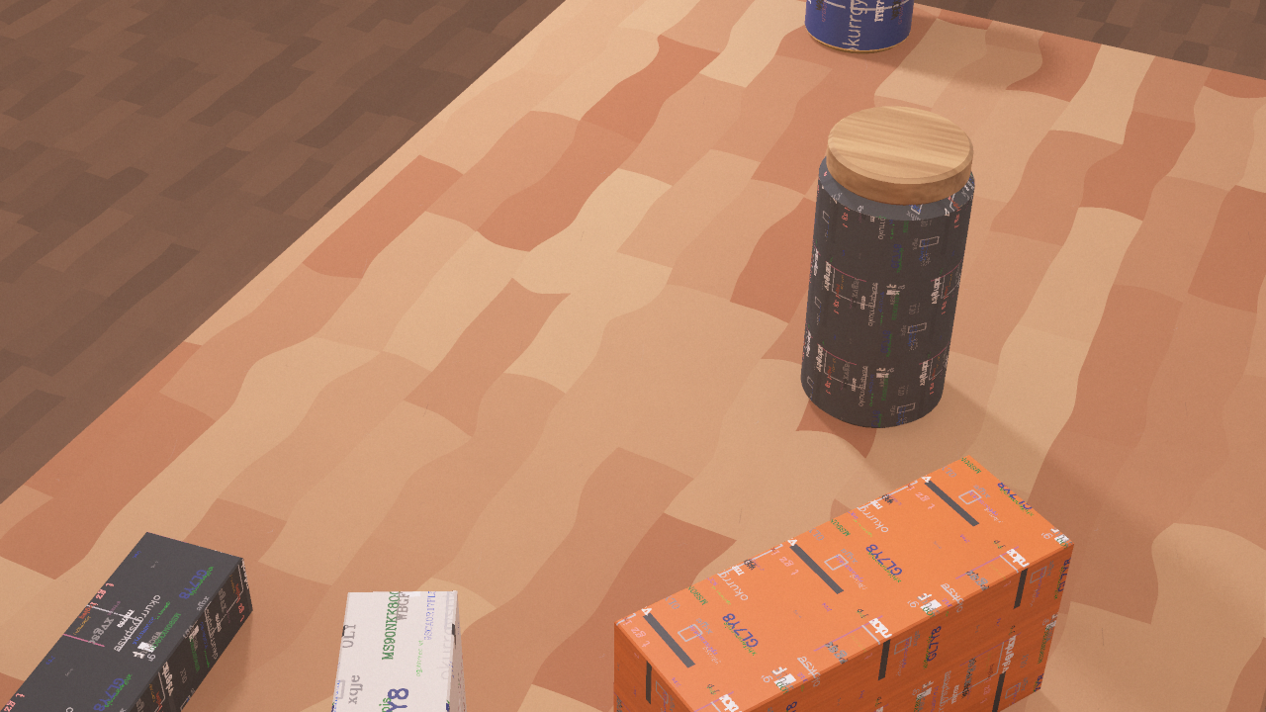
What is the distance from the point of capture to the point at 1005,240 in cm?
102.6

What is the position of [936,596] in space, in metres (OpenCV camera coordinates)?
(0.118, 0.094, 0.677)

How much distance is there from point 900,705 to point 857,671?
0.146 feet

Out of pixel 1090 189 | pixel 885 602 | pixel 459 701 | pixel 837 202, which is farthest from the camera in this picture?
pixel 1090 189

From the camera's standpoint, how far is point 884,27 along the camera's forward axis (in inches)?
46.72

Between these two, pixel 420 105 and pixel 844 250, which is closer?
pixel 844 250

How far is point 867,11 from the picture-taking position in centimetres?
117.7

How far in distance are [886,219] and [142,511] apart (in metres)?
0.381

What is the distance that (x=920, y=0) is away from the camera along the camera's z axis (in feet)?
10.592

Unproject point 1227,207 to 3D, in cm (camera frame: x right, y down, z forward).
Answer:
(36.0, -9.0, 105.6)

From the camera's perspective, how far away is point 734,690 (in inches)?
25.17

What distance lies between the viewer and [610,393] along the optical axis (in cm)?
91.3

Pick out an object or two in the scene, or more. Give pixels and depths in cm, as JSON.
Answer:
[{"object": "jar", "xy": [886, 265], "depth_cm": 82.2}]

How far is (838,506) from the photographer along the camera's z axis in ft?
2.778

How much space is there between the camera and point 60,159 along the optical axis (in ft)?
9.096

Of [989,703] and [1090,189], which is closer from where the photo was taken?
[989,703]

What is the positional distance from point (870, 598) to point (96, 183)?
2.274 m

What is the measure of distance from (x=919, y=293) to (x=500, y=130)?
1.242ft
